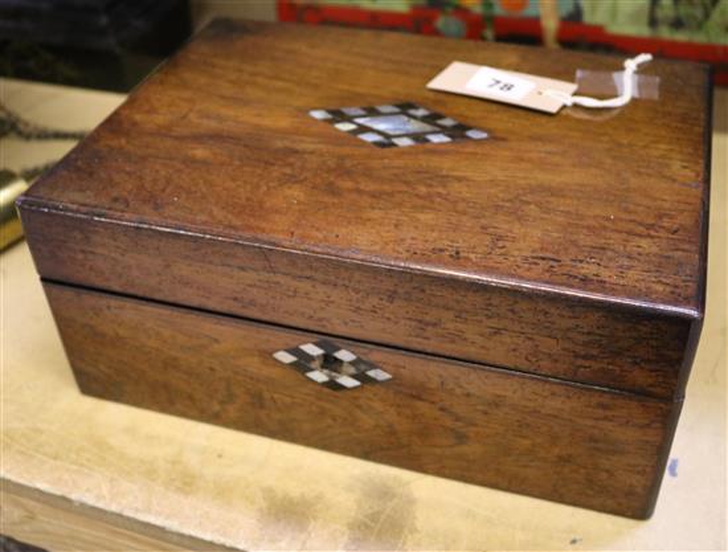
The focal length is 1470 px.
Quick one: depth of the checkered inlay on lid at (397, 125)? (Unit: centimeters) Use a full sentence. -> Looking through the camera, the checkered inlay on lid at (397, 125) is about 69.5 centimeters away.
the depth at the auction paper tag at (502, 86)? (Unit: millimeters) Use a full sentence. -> Seen from the camera, the auction paper tag at (502, 86) lies at a depth of 722 millimeters.
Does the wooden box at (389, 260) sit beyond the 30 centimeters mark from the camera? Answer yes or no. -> yes
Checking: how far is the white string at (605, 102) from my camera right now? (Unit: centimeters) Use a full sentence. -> In this image, the depth of the white string at (605, 102) is roughly 70.7 centimeters.
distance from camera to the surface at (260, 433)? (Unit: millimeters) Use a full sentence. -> From the lens, the surface at (260, 433) is about 695 millimeters away.
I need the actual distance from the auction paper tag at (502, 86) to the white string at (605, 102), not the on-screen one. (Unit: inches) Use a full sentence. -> The 3D distance between the auction paper tag at (502, 86) and the white string at (605, 102) comes to 2.0 inches.
